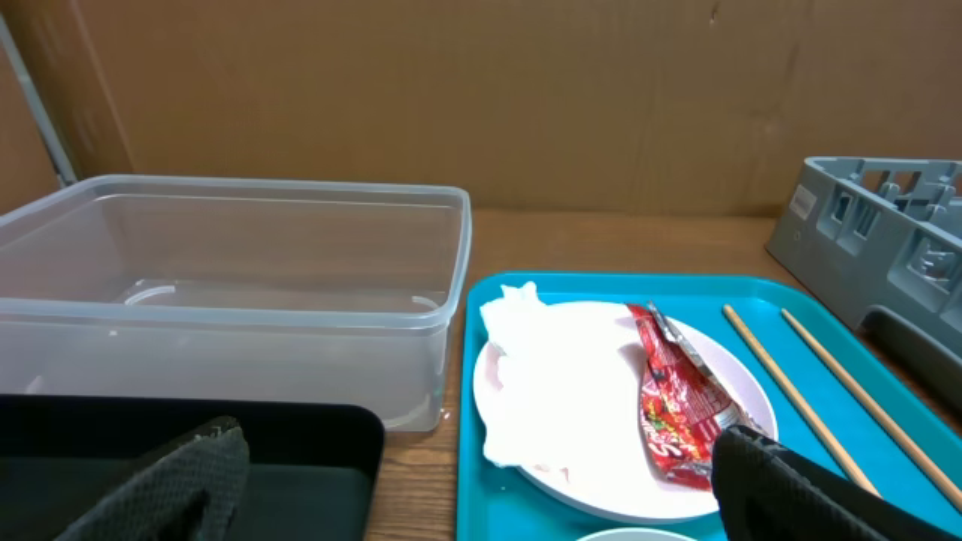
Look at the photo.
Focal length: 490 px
Query: What's the horizontal offset of the white plate seen at 612,487 from the tool tip in this view? Report lengths in millimeters.
Result: Right 71 mm
Query: in gripper frame, up/down to the teal tray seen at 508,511? Report lengths in millimeters.
Result: Down 156 mm
Query: Which way must you shift to be aligned with the teal tray: left or right?
Result: Right
Query: How far back from the lens is the teal tray? Report lengths in millimeters.
Result: About 259 mm
Query: How deep is the white plate seen at 612,487 relative to the fingertips, in the gripper's pointing direction? Report lengths in millimeters.
Result: About 116 mm
